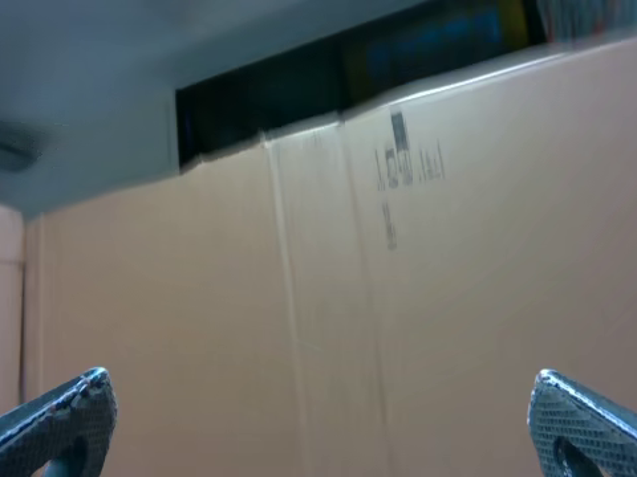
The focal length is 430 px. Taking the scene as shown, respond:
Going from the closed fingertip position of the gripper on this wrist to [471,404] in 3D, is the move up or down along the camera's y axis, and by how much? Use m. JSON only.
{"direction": "down", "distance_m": 0.204}

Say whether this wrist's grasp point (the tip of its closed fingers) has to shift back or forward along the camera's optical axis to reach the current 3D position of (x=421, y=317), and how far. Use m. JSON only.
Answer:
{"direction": "forward", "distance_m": 0.563}

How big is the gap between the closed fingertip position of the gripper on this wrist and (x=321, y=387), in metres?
0.641

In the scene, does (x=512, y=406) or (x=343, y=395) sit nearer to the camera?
(x=512, y=406)

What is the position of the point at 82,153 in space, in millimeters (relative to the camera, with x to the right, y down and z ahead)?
(-1373, -500, 2499)

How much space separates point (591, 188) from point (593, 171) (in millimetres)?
25

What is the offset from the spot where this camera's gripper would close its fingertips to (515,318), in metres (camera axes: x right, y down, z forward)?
(0.280, 0.080, 0.514)

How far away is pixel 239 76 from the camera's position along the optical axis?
2.170 meters

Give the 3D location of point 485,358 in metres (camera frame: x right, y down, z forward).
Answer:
(0.240, 0.173, 0.617)

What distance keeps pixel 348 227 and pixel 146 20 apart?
1655 millimetres

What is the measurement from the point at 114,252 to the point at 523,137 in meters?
0.816

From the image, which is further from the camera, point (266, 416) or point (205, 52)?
point (205, 52)

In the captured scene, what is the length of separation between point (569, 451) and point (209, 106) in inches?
92.37

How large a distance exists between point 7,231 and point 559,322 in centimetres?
120.7

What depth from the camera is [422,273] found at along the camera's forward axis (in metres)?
0.666

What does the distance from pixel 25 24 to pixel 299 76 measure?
1.172 m

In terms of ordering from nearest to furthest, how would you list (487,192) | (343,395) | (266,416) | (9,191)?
(487,192) → (343,395) → (266,416) → (9,191)

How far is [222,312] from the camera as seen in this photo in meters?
0.794

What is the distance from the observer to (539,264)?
60.6 centimetres

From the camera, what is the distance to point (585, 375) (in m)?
0.567

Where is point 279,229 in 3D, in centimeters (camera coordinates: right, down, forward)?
(-6.9, -1.5, 77.2)

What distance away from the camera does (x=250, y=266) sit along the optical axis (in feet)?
2.573

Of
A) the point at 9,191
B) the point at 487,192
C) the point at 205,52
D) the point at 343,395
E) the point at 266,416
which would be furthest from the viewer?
the point at 9,191

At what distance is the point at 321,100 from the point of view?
1989mm

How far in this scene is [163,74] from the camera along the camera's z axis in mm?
2135

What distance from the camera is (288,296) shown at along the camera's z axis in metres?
0.747

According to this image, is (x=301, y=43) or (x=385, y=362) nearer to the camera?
(x=385, y=362)
